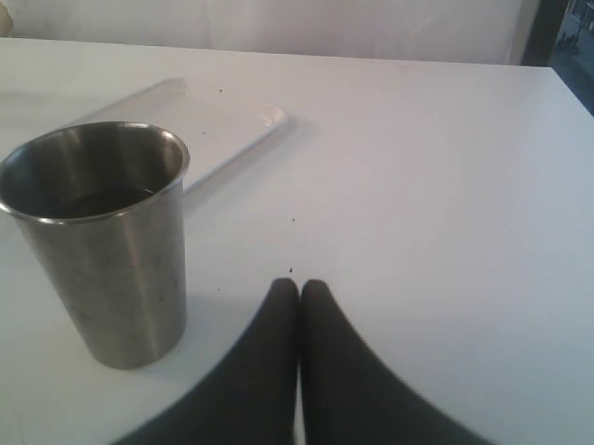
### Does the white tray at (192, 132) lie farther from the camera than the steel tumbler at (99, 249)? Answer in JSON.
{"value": true}

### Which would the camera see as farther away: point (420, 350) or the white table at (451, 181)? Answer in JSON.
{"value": "white table at (451, 181)"}

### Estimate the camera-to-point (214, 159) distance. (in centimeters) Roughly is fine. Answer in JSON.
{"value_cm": 48}

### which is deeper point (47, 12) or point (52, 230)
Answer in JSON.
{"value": "point (47, 12)"}

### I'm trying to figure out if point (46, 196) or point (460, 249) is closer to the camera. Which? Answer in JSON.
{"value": "point (46, 196)"}

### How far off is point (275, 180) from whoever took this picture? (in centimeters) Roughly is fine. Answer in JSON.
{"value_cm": 45}

